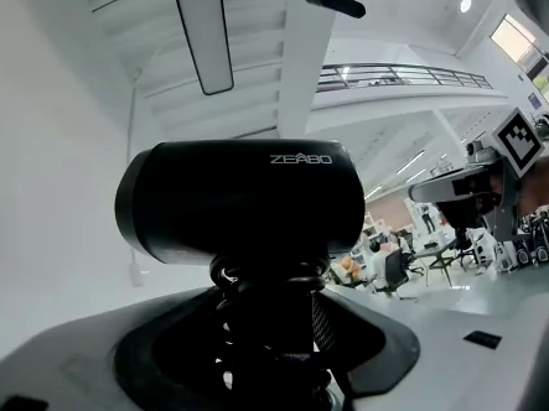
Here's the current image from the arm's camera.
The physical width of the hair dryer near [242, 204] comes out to 0.07 metres.
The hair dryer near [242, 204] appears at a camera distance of 0.10 metres.
